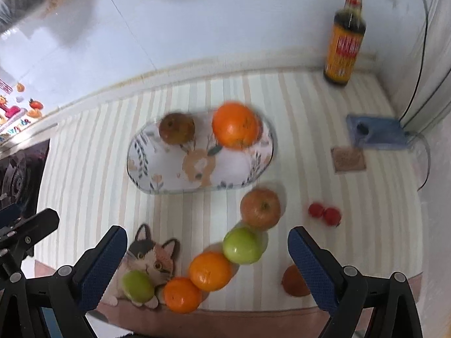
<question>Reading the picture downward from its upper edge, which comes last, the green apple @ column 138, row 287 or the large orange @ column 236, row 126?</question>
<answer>the green apple</answer>
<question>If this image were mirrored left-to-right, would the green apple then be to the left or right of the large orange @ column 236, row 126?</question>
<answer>right</answer>
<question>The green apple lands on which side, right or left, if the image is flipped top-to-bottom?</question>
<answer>left</answer>
